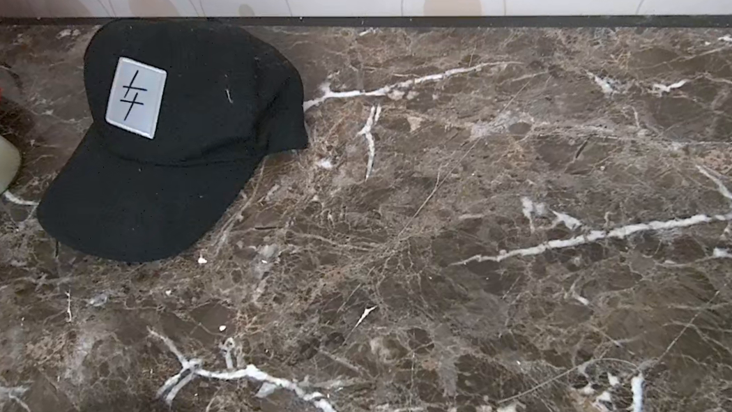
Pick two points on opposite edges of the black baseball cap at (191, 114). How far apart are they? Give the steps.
True size ≈ 18.0 cm
Opposite edges: (146, 261), (219, 23)
Apparent size = sqrt((219 - 146)^2 + (261 - 23)^2) = 249 px
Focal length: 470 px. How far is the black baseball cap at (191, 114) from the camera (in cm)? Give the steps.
Depth = focal length * true size / apparent size = 470 * 18.0 / 249 = 34.0 cm
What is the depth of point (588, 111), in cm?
36.9
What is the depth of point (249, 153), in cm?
37.8
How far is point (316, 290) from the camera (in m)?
0.331
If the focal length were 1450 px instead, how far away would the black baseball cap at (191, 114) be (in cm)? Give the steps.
Depth = focal length * true size / apparent size = 1450 * 18.0 / 249 = 104.8 cm
